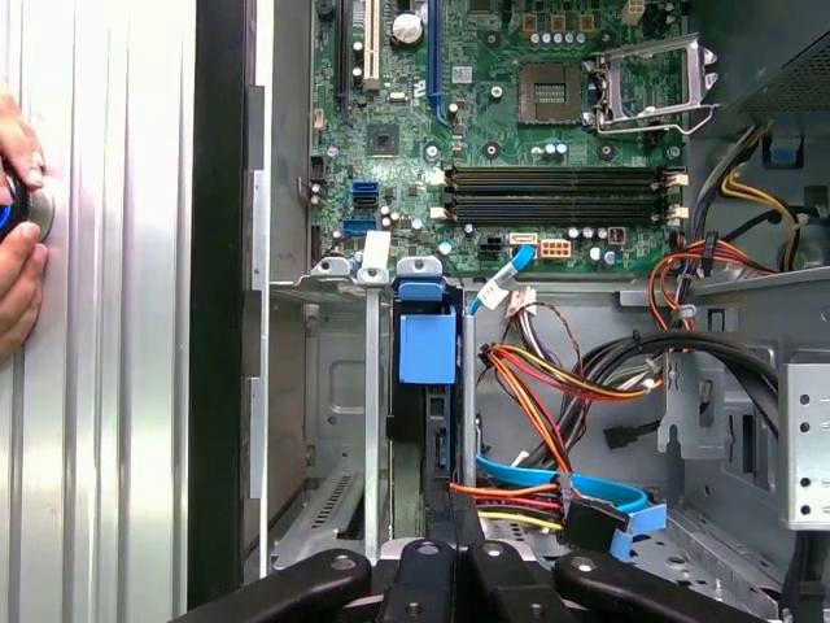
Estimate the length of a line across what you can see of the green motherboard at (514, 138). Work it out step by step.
Physical size: about 24.3 cm
Edge pixels: (311, 138), (681, 138)
Size in the image = 681 - 311 = 370 px
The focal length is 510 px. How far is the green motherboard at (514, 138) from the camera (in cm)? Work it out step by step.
Distance from the camera = focal length * physical size / size in the image = 510 * 24.3 / 370 = 33.5 cm
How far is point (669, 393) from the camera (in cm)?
28.8
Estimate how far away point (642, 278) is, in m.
0.342
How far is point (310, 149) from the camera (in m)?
0.340
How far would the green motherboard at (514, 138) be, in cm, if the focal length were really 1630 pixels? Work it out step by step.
Distance from the camera = focal length * physical size / size in the image = 1630 * 24.3 / 370 = 107.1 cm
